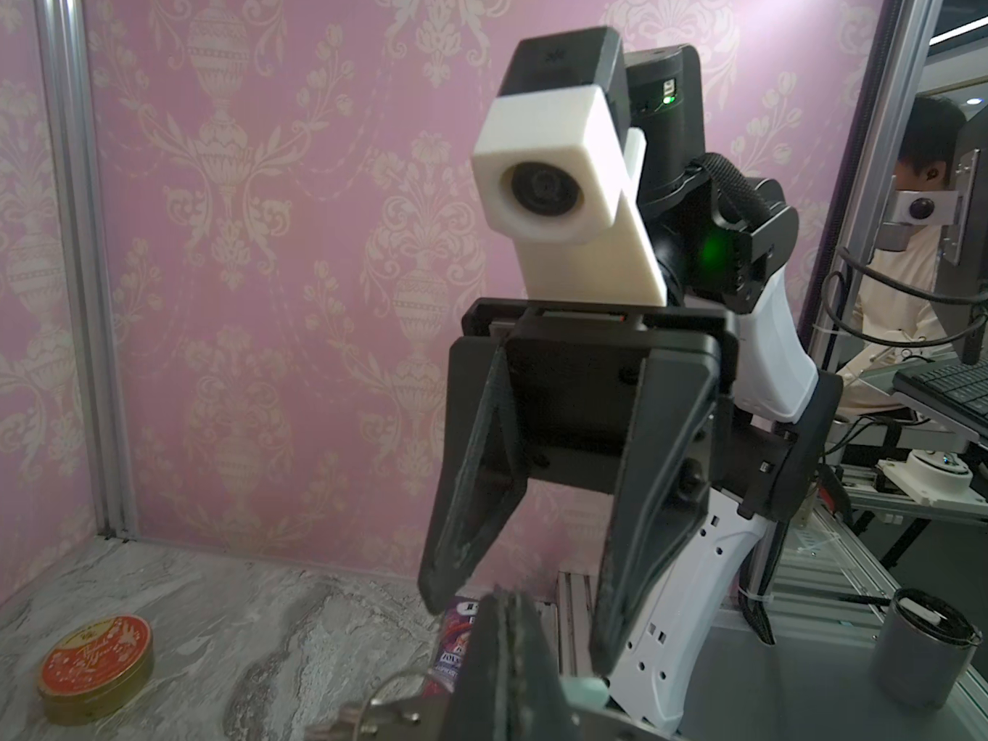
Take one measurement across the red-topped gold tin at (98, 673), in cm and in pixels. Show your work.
Actual span ≈ 9.6 cm
Edges: (82, 627), (112, 711)
Span in pixels = √((112 - 82)² + (711 - 627)²) = 89 px
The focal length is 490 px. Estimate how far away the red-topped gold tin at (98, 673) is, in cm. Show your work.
Distance from the camera = focal length × actual span / span in pixels = 490 × 9.6 / 89 = 52.9 cm
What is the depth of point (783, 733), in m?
0.578
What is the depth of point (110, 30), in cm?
62.5
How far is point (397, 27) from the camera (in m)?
0.603
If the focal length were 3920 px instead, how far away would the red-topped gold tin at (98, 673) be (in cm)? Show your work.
Distance from the camera = focal length × actual span / span in pixels = 3920 × 9.6 / 89 = 422.8 cm
